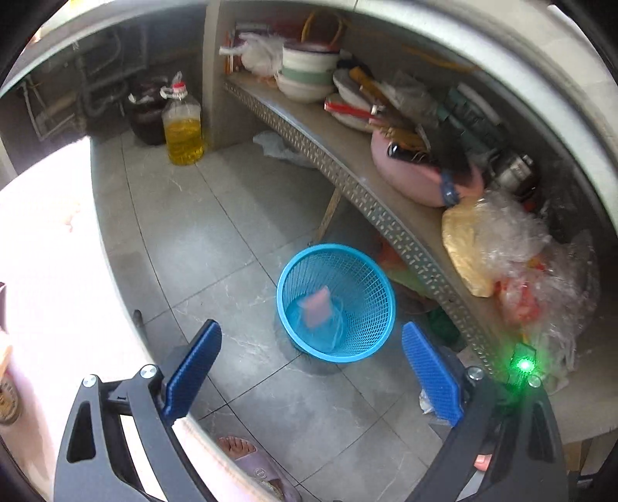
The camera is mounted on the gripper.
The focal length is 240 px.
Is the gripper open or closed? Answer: The gripper is open, with its two blue-padded jaws wide apart.
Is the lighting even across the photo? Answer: No, the countertop at the left is very bright while the area under the shelf is darker.
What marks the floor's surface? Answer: The grey floor is divided into tiles by thin dark lines.
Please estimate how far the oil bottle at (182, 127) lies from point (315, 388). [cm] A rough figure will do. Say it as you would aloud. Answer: Ninety-two centimetres.
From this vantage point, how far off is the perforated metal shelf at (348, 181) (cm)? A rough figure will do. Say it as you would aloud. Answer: Forty-two centimetres.
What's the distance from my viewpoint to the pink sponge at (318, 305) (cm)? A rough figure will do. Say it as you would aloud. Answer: Fifty-eight centimetres.
